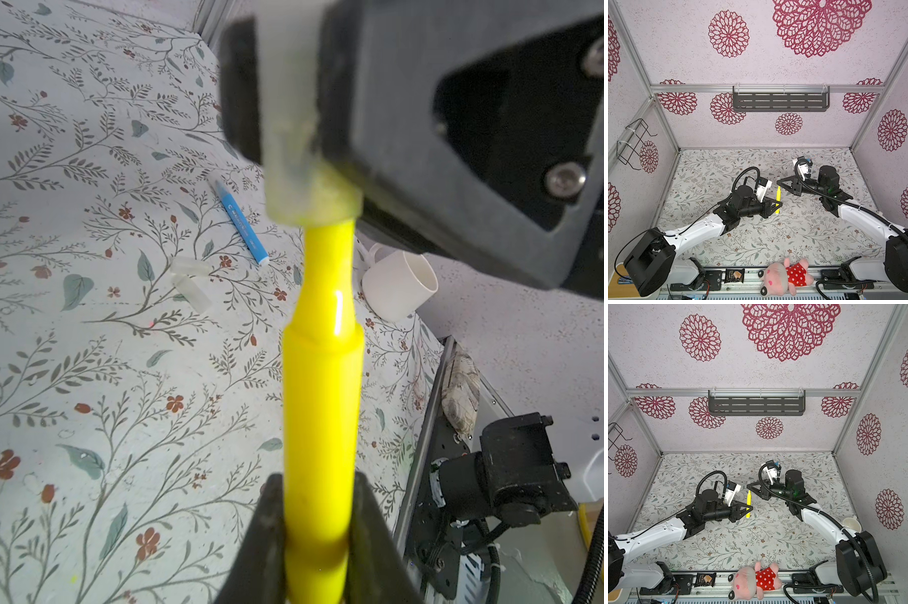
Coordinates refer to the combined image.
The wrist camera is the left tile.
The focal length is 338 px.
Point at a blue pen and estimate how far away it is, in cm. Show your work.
Position in the image: (243, 224)
Endpoints: (212, 176), (265, 264)
Size in pixels = √((265 - 212)² + (264 - 176)²) = 103 px
Real size ≈ 12.2 cm
Depth = focal length · real size / size in pixels = 338 · 12.2 / 103 = 40.0 cm
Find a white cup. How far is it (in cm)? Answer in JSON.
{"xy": [399, 282], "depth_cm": 49.1}
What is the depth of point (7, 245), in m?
0.243
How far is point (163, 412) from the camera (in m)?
0.256
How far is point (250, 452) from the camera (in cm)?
28.4
